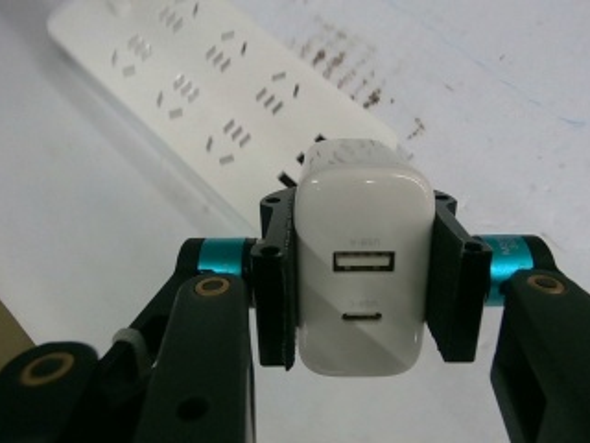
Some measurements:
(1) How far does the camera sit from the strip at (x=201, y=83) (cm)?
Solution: 22.7 centimeters
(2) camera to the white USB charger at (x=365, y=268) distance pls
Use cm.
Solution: 9.4 centimeters
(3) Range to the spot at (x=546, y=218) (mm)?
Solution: 214 millimeters
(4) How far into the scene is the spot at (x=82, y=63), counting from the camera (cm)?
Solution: 24.2 centimeters
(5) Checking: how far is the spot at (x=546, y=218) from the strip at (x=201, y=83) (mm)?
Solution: 206 millimeters
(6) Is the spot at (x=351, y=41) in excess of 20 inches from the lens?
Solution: No
